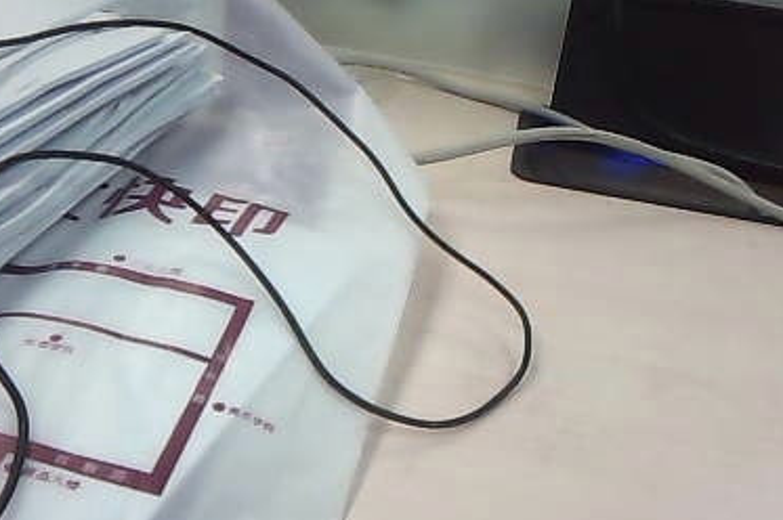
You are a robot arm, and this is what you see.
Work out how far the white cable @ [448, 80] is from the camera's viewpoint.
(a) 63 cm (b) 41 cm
(a) 63 cm
